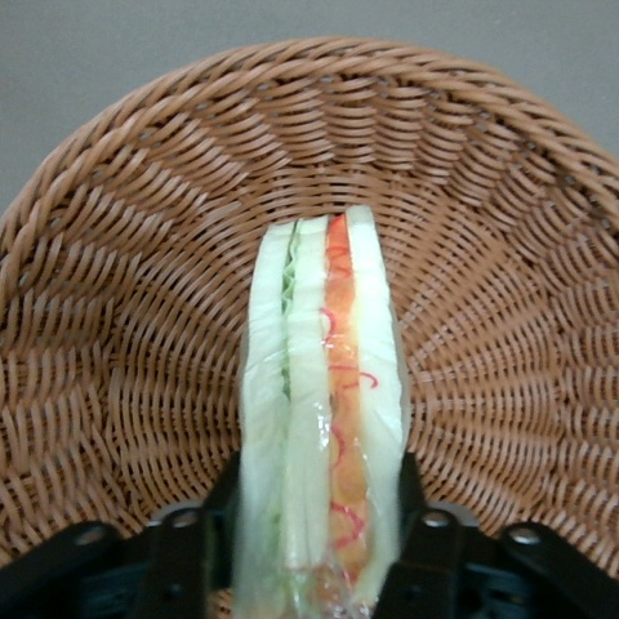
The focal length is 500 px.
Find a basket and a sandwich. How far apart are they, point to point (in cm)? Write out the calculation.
Basket: at (553, 323), depth ≈ 23.7 cm
Sandwich: at (323, 387), depth ≈ 14.4 cm
Offset in the image plane ≈ 10.3 cm
Depth offset = 23.7 - 14.4 = 9.3 cm
Straight-line distance = sqrt(offset in the image plane^2 + depth offset^2) = sqrt(10.3^2 + 9.3^2) = 13.9 cm
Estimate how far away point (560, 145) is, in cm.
19.2
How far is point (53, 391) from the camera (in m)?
0.203
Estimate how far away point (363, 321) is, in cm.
15.3
